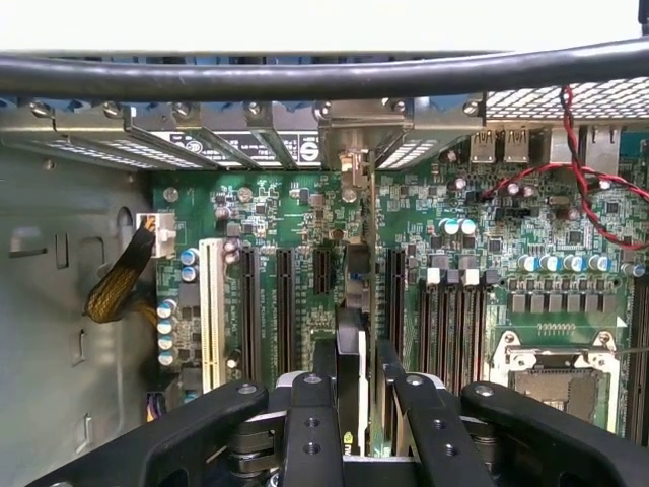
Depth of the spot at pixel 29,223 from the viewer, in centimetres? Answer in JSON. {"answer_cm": 14.0}
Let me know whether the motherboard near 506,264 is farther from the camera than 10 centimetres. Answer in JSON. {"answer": true}
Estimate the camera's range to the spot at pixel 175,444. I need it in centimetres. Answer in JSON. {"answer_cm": 8.1}
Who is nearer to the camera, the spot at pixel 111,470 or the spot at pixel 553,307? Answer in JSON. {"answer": "spot at pixel 111,470"}
